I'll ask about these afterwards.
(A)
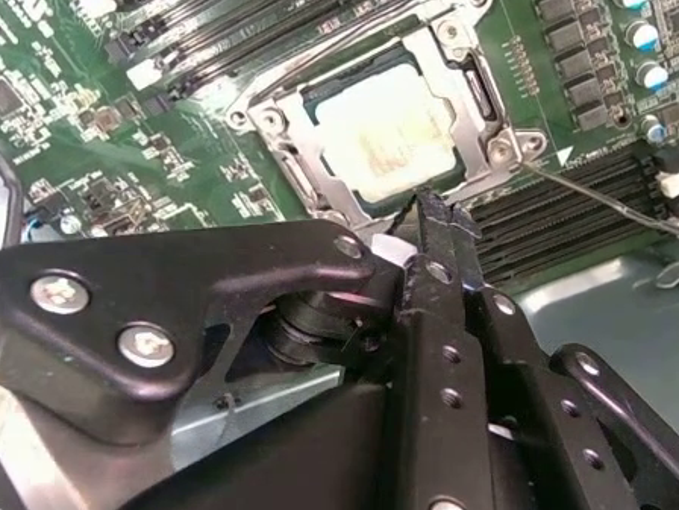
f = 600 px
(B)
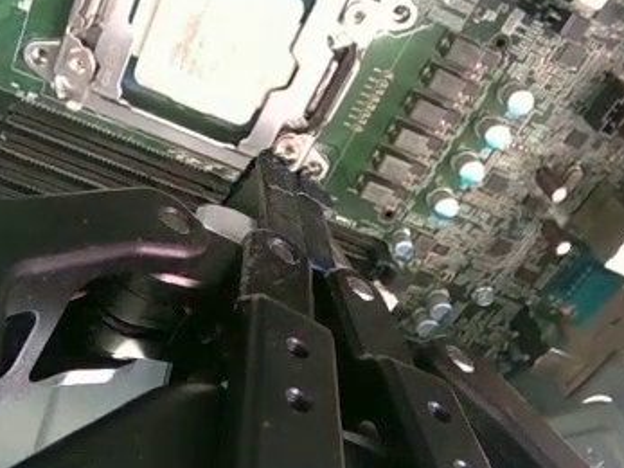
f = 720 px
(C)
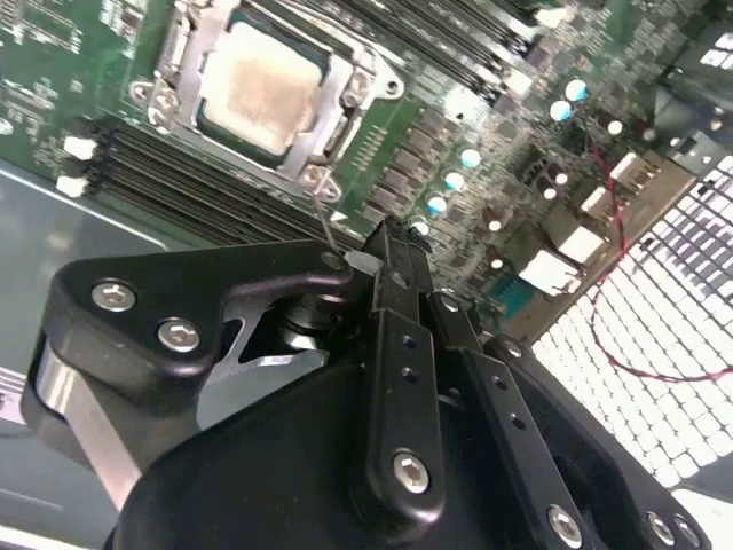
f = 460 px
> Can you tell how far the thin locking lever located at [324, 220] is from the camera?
225 millimetres
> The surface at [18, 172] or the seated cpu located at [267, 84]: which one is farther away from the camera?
the surface at [18, 172]
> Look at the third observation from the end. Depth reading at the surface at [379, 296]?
113 millimetres
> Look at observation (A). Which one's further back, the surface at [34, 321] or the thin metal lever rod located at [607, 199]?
the thin metal lever rod located at [607, 199]
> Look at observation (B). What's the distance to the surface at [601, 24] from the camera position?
222 millimetres
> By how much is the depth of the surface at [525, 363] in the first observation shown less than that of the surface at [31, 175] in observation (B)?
130 millimetres
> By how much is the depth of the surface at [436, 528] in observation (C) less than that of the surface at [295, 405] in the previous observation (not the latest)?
21 millimetres
